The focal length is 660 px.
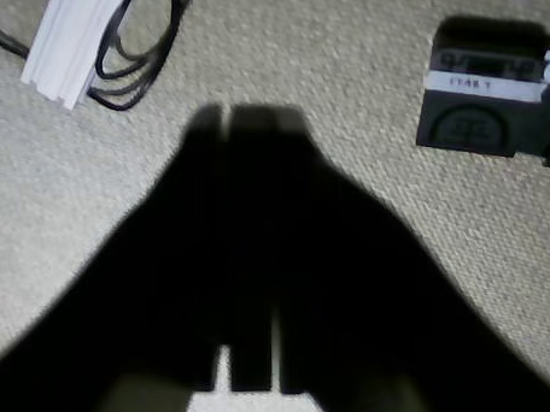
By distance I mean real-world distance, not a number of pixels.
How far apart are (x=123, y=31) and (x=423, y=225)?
0.37 metres

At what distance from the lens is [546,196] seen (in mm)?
668

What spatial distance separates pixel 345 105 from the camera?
0.65 meters

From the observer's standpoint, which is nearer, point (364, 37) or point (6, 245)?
point (364, 37)

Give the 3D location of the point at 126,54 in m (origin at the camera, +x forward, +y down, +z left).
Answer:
(0.653, -0.151, 0.148)

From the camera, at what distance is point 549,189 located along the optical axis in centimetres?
66.3

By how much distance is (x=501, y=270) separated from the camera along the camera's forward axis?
0.74 m

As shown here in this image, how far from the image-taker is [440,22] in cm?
57.7

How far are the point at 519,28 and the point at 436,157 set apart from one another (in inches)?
5.91

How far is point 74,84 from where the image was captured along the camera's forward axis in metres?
0.63

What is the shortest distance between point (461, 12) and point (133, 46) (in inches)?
12.20

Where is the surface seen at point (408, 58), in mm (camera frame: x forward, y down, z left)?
(604, -135, -122)

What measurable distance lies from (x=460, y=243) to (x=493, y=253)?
38mm

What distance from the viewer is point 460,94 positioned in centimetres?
58.0

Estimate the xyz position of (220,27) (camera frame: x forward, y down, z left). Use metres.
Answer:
(0.620, -0.169, 0.052)

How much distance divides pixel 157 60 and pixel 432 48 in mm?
264

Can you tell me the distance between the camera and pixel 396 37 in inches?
23.41

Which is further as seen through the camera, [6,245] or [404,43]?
[6,245]

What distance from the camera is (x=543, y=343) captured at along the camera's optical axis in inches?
31.33

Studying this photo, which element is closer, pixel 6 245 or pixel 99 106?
pixel 99 106

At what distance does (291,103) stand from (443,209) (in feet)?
0.65
